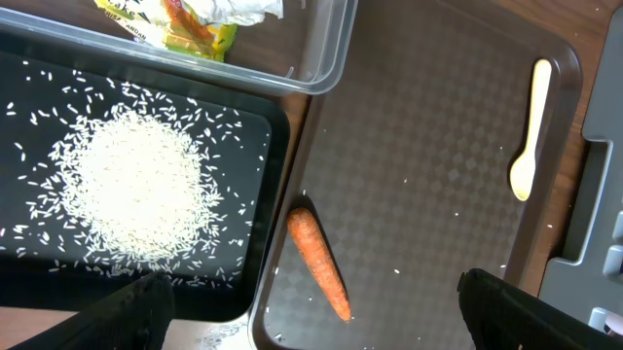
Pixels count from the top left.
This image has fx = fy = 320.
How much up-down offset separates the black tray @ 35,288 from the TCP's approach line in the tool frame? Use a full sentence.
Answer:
The vertical component of the black tray @ 35,288's offset from the gripper axis, in the wrist image, is 11.6 centimetres down.
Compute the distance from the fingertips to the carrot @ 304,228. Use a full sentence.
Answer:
Distance from the claw tips to the carrot @ 304,228 is estimated at 19.8 centimetres.
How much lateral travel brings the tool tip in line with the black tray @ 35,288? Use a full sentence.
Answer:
Lining my fingers up with the black tray @ 35,288 takes a sideways move of 21.9 centimetres left.
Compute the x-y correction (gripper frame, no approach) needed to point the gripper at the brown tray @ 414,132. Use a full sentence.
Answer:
The sideways and vertical offset from the gripper's axis to the brown tray @ 414,132 is 10.4 centimetres right and 3.2 centimetres down.
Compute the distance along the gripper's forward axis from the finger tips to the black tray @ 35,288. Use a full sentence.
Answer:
The along-axis distance from the fingertips to the black tray @ 35,288 works out to 11.1 centimetres.
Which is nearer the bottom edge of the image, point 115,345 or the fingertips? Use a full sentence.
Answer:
Point 115,345 is nearer the bottom of the image than the fingertips.
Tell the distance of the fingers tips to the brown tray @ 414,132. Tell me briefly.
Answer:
Distance from the fingertips to the brown tray @ 414,132: 26.7 centimetres.
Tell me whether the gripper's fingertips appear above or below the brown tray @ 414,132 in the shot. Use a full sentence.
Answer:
In the shot, the gripper's fingertips are below the brown tray @ 414,132.
